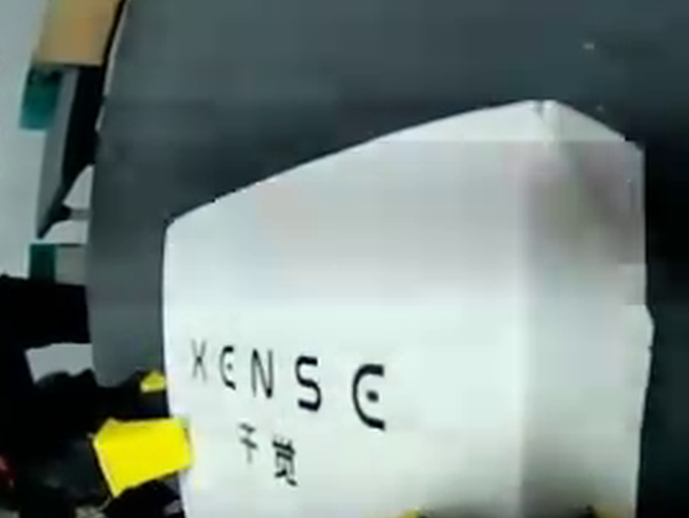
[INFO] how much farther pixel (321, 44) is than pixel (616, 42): 11.4 centimetres.
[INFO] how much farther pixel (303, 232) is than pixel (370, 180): 2.3 centimetres.
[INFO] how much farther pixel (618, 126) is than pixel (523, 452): 2.9 centimetres.
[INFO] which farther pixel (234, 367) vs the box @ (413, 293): Pixel (234, 367).
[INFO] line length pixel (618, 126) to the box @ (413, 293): 6.7 centimetres.
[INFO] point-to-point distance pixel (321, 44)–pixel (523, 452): 20.1 centimetres.
